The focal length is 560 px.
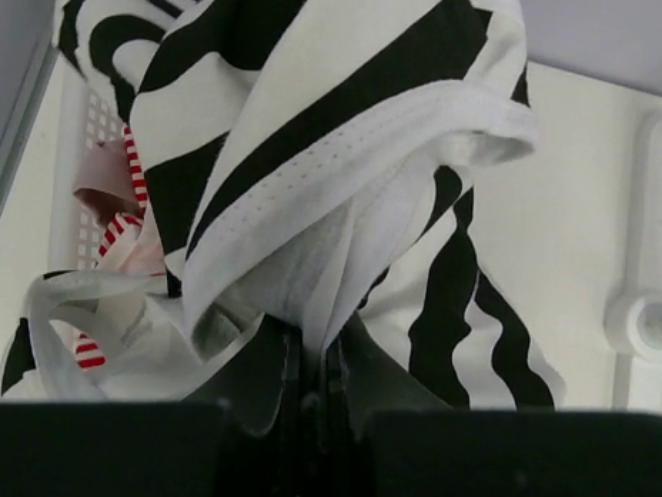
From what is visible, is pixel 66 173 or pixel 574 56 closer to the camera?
pixel 66 173

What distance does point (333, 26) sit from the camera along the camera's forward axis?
0.102 metres

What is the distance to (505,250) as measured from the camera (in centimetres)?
47.6

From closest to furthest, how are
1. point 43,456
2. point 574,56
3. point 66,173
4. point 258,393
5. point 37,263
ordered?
point 43,456 → point 258,393 → point 66,173 → point 37,263 → point 574,56

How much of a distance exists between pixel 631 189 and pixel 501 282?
0.485ft

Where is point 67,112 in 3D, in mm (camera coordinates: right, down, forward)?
(-174, -90, 362)

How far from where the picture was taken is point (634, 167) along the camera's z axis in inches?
19.39

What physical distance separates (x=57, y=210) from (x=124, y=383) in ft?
0.816

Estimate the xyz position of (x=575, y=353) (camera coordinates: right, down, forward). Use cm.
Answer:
(20.6, 8.8, 47.1)

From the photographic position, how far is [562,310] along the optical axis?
1.556ft

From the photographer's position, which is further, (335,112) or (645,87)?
(645,87)

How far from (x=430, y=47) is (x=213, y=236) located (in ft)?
0.195

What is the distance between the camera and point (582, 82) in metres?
0.498

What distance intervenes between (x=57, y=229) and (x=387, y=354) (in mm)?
316

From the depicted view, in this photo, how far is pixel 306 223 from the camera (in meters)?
0.093

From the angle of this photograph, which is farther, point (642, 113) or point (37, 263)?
point (642, 113)

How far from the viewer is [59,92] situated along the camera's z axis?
1.516ft

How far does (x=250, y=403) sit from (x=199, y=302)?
0.101ft

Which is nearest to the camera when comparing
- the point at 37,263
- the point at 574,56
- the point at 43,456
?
the point at 43,456

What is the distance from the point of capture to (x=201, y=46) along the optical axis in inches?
4.81

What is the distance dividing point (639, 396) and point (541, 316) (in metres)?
0.098

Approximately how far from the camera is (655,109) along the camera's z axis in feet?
1.639

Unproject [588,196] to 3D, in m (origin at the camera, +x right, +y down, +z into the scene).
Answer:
(0.227, -0.046, 0.487)
